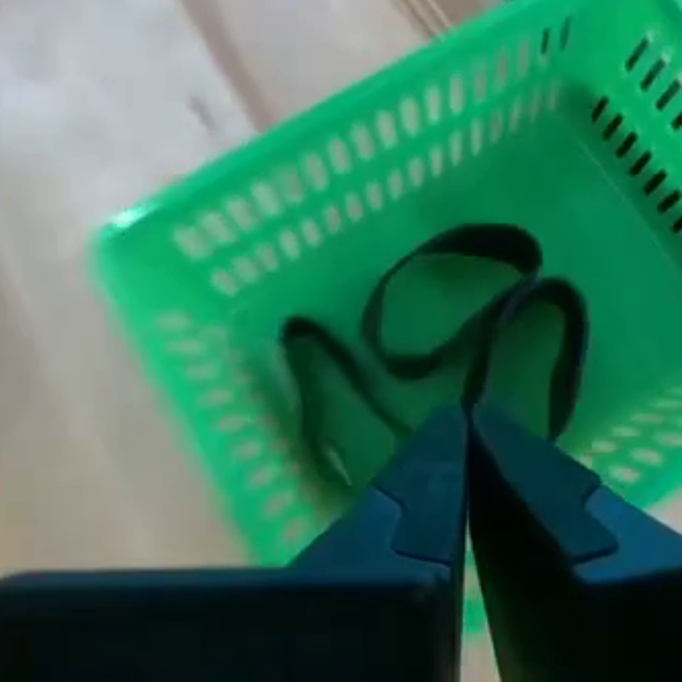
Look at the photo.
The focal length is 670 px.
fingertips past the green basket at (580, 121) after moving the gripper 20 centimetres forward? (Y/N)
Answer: Y
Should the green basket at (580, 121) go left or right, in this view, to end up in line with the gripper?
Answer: left
